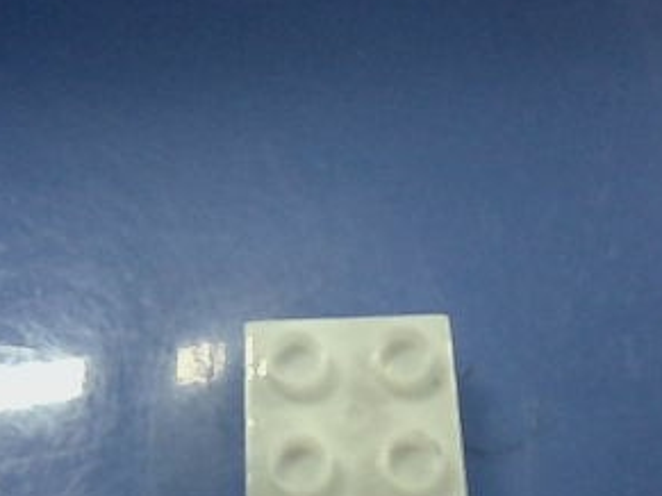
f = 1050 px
[INFO] depth of point (185, 274): 18.9 cm
[INFO] estimated depth of point (401, 278): 18.9 cm
[INFO] point (526, 442) depth estimate: 17.6 cm
